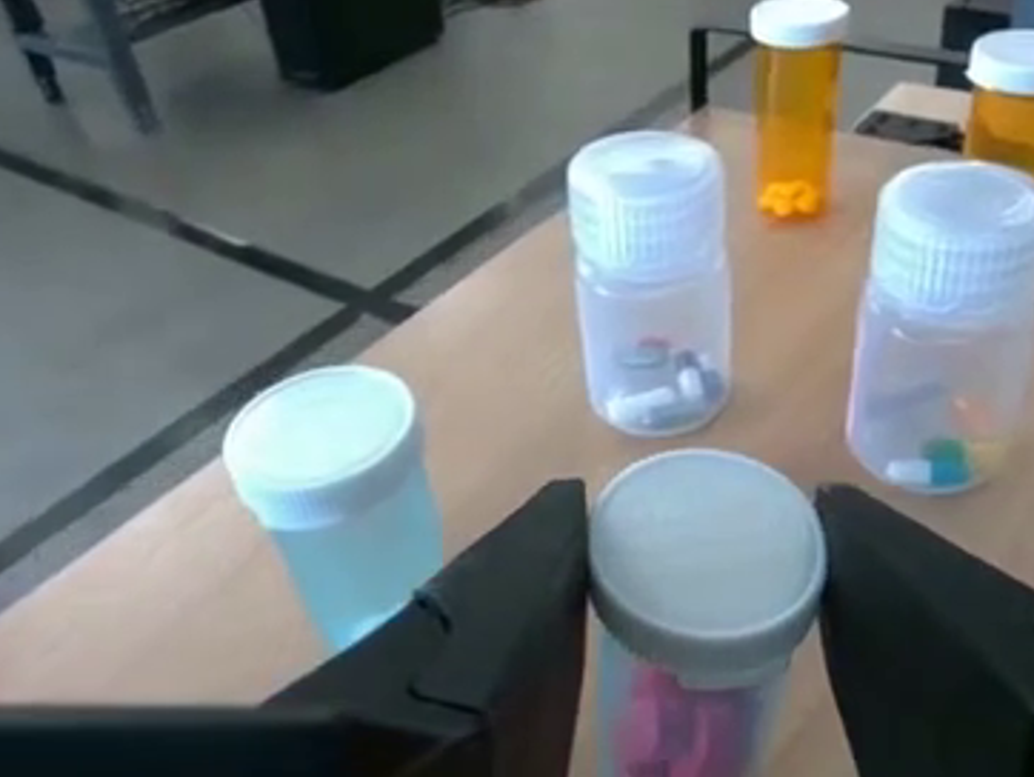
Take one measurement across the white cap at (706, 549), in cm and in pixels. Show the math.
Real size ≈ 2.6 cm
Edge pixels: (706, 449), (706, 681)
Apparent size = 681 − 449 = 232 px
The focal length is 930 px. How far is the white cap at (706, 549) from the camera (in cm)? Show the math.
Depth = focal length × real size / apparent size = 930 × 2.6 / 232 = 10.4 cm
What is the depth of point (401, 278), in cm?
203.3
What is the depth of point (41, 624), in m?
0.179
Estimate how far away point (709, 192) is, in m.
0.182
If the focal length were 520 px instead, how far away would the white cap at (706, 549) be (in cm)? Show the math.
Depth = focal length × real size / apparent size = 520 × 2.6 / 232 = 5.8 cm
